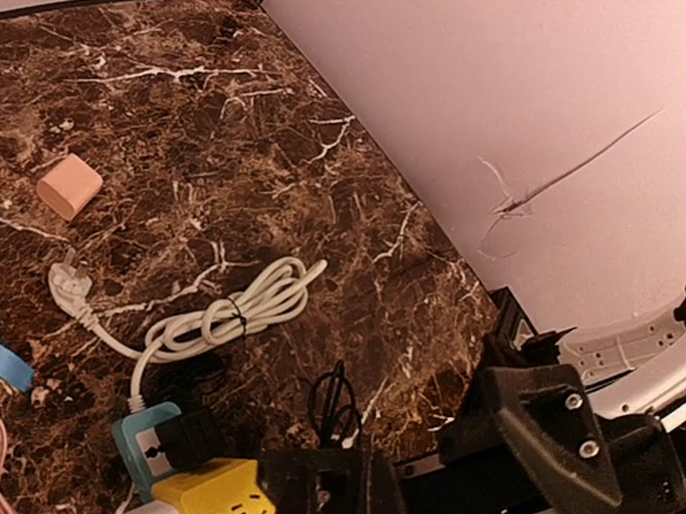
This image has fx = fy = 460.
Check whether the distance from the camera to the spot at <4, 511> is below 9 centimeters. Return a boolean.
false

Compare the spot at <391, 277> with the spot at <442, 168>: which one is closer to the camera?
spot at <391, 277>

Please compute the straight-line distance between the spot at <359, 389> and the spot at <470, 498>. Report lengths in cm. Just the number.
30.8

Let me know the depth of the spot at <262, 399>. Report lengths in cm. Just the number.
40.0

